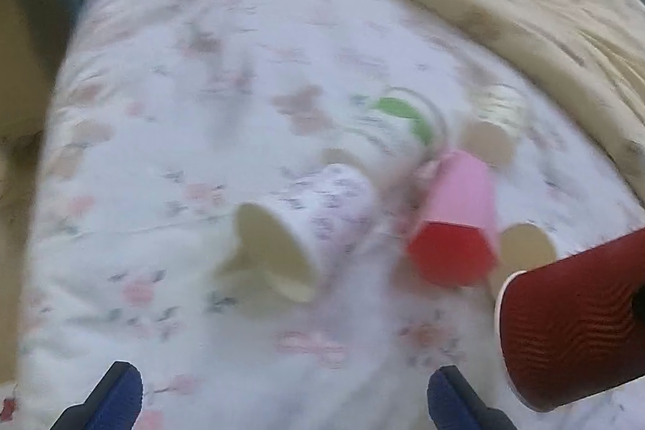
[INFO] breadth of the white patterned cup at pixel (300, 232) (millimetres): 53
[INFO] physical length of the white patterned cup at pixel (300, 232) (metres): 0.089
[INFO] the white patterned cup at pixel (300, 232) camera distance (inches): 7.6
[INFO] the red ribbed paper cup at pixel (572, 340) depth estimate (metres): 0.131
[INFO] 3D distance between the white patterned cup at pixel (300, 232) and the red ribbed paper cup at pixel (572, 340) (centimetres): 14.6
